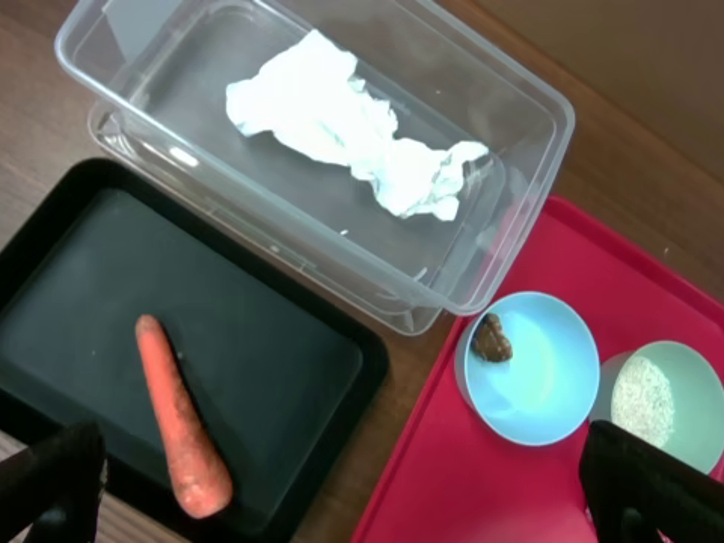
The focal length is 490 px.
Find x, y, z, in m, such that the tissue is at the fingertip point plus (x, y, z) along the camera axes x right, y down, z forward.
=> (-0.033, -0.172, 0.297)
